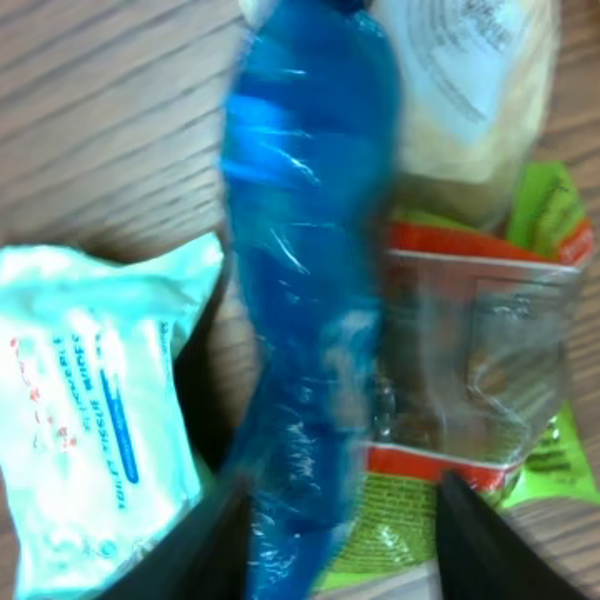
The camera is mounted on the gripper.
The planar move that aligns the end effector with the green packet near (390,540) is 1.6 centimeters right and 7.6 centimeters down.
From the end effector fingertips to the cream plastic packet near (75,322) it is 10.8 centimeters.
